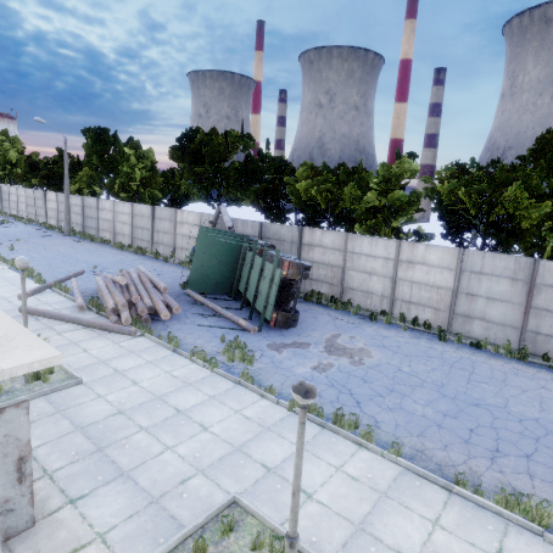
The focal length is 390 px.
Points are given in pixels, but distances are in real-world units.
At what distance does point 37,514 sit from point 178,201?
37.4m

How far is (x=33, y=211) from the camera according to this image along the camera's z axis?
45.8 meters

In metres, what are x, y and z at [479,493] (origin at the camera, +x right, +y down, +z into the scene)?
(3.97, 4.23, 7.65)

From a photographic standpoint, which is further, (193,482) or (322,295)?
(322,295)

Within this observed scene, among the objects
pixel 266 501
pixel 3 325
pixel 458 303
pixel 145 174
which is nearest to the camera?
pixel 3 325

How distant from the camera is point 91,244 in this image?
1323 inches

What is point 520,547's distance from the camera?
21.7ft

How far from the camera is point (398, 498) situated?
754 centimetres

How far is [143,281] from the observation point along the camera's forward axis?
61.3ft

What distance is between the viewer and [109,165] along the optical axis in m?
39.7

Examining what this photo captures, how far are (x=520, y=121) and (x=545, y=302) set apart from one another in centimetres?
7938

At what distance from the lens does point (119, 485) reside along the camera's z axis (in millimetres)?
7540

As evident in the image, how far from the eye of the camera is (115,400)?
10.3 meters

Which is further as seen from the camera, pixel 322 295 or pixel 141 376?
pixel 322 295

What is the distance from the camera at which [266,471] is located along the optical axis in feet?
26.5

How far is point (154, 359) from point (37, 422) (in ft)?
12.7

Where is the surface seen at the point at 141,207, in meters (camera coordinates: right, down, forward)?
(-10.74, -5.57, 31.37)

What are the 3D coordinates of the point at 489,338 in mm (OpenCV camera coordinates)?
(8827, 2521, 15985)

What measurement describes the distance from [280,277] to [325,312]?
187 inches

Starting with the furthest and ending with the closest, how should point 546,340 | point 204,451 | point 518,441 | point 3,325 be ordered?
point 546,340 → point 518,441 → point 204,451 → point 3,325

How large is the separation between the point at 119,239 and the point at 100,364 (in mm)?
24141

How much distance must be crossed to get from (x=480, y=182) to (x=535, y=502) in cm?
1493

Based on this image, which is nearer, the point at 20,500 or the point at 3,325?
the point at 20,500
